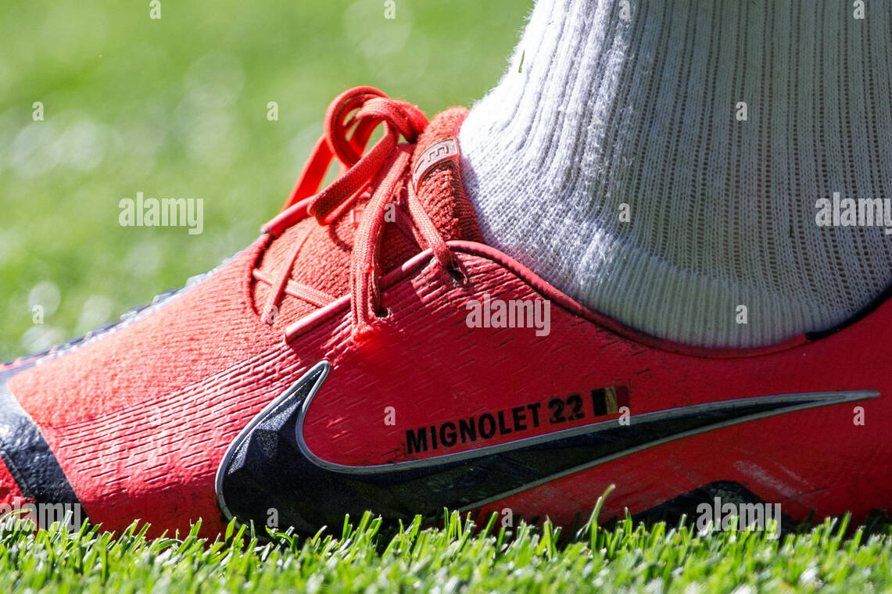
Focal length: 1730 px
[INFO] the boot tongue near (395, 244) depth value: 46.6 cm
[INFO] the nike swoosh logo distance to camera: 45.9 cm
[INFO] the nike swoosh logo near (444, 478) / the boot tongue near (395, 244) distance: 6.4 cm
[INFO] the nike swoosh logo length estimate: 17.7 cm
